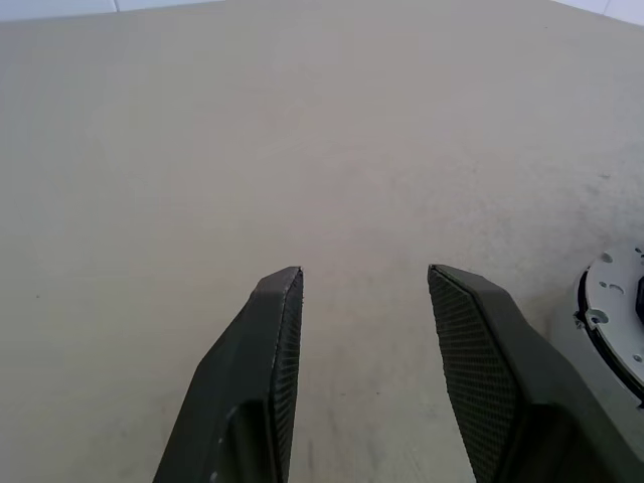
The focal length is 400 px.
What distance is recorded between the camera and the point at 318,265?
205 mm

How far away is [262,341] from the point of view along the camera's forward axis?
0.068 metres

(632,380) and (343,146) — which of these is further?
(343,146)

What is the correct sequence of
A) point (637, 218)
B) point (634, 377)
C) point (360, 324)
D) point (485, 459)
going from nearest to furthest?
point (485, 459)
point (634, 377)
point (360, 324)
point (637, 218)

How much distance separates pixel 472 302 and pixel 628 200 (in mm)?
249

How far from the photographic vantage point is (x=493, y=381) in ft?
0.216

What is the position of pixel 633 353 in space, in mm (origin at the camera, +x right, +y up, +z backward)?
(109, -38, -136)

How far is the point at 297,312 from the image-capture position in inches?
3.66

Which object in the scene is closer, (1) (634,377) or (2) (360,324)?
(1) (634,377)

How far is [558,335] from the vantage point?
6.62 inches

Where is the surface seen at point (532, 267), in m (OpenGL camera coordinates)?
(0.113, -0.013, -0.211)

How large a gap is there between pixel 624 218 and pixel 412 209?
132 millimetres

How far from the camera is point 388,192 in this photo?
0.814 feet

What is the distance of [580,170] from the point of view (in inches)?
10.77

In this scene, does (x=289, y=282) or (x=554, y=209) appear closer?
(x=289, y=282)

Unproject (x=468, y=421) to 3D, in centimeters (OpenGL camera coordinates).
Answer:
(2.9, -3.5, -7.8)

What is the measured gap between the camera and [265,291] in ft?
0.269

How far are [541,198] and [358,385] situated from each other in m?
0.178

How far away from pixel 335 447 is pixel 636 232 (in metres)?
0.218

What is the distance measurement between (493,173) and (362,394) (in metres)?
0.183

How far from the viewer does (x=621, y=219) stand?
24.0 cm

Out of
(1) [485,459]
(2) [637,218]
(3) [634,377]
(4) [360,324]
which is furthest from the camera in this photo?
(2) [637,218]
